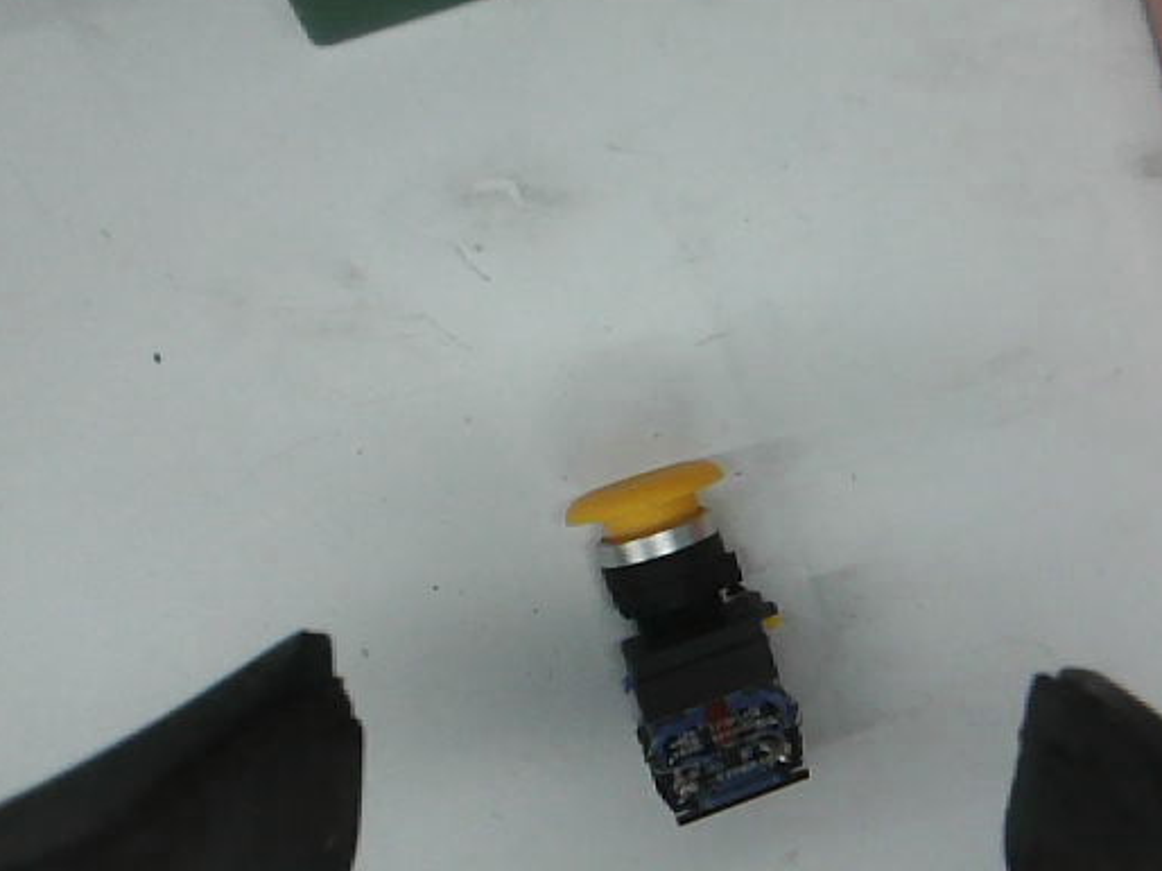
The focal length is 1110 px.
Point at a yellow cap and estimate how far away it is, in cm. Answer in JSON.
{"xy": [638, 505], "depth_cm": 24.5}
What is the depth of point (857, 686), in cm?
28.5
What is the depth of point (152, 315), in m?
0.266
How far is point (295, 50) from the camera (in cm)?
27.3
